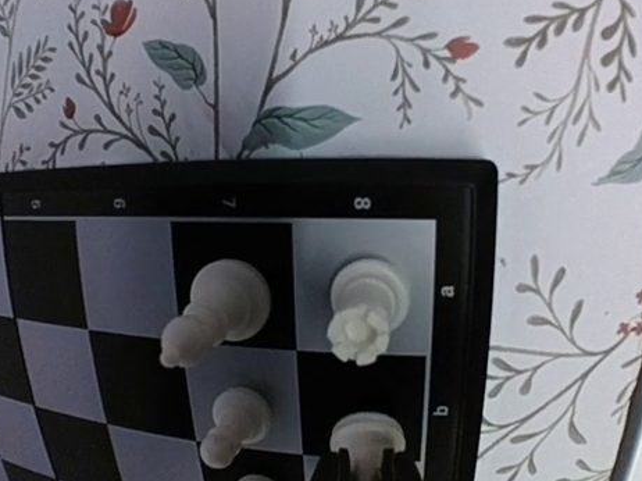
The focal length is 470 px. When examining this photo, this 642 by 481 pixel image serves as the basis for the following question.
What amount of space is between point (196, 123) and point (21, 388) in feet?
0.356

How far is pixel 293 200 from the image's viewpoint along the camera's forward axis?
0.352 ft

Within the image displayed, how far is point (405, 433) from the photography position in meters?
0.113

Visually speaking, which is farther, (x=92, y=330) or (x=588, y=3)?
(x=92, y=330)

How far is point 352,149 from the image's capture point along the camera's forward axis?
119mm

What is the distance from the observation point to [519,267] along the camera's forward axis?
4.58 inches

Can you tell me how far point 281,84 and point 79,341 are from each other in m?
0.094

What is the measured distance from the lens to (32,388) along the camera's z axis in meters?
0.135

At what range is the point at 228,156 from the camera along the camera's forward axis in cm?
12.5

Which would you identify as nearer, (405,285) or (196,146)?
(405,285)

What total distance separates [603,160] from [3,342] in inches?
7.55

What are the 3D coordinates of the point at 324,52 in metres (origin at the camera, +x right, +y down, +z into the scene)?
(0.000, -0.048, 0.116)

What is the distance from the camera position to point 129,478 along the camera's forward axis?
0.439 feet

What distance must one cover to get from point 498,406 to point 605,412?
0.115ft

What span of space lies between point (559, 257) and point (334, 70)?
0.251ft

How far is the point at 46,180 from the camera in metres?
0.121

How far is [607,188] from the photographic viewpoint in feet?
0.354

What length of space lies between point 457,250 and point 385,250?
0.016m

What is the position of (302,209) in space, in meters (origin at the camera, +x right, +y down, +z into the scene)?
(-0.004, -0.007, 0.107)

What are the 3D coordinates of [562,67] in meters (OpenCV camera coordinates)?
(0.061, -0.045, 0.105)
